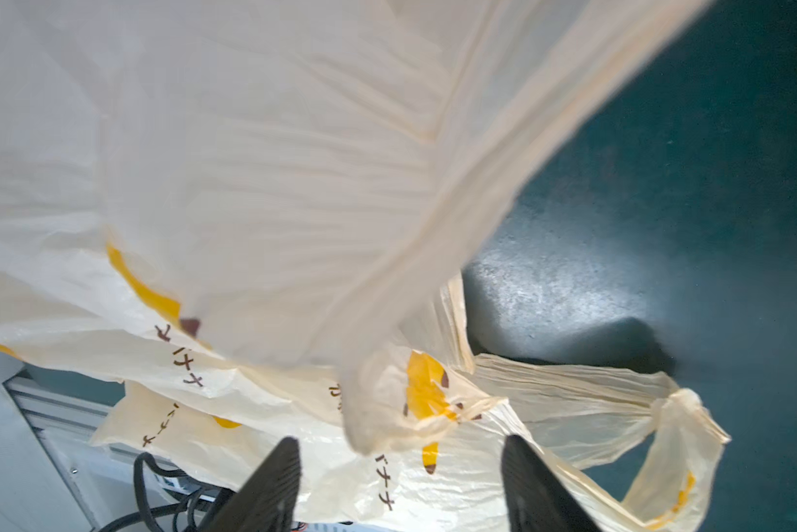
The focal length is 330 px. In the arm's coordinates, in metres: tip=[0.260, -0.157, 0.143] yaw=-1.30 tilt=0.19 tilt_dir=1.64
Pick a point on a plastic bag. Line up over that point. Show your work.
Plastic bag: at (428, 493)
Going straight down, the gripper lands at: (433, 293)
Gap right in the picture ≈ 0.005 m
Gap up in the picture ≈ -0.099 m
Picture right, in the arm's axes = (cos(yaw), sin(yaw)) = (cos(-1.30), sin(-1.30)) = (0.267, -0.964)
Picture up, in the arm's axes = (-sin(yaw), cos(yaw)) = (0.964, 0.267)
Move = gap right * picture right + gap up * picture up = 0.005 * (0.267, -0.964) + (-0.099) * (0.964, 0.267) = (-0.094, -0.031) m
Target = tip + move = (0.260, -0.157) + (-0.094, -0.031) = (0.166, -0.188) m
Distance to move = sqrt((-0.094)^2 + (-0.031)^2) = 0.099 m
Lined up to begin with (within 0.02 m)? 0.099 >= 0.02, so no
